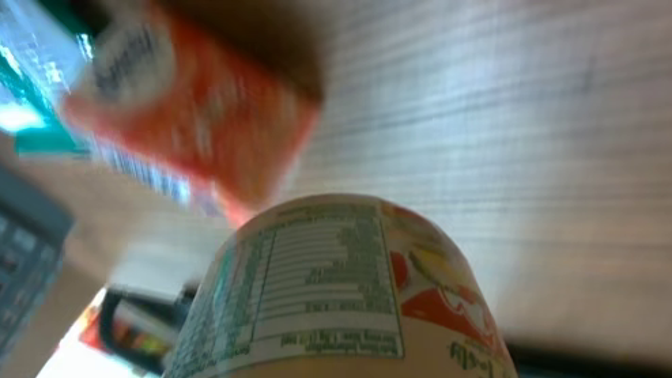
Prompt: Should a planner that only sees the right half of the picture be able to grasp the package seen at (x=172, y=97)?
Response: no

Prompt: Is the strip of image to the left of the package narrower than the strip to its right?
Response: yes

